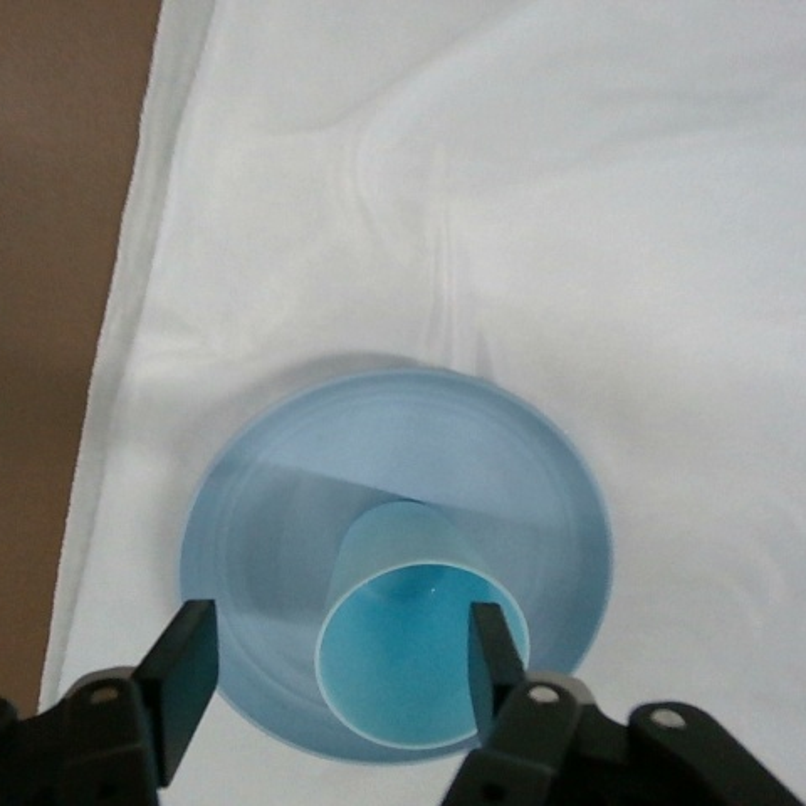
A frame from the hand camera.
Relative to the camera, the cup at column 410, row 648 sits at a depth of 0.274 m.
Measured left/right from the fingertips, the cup at column 410, row 648 sits 0.022 m to the right.
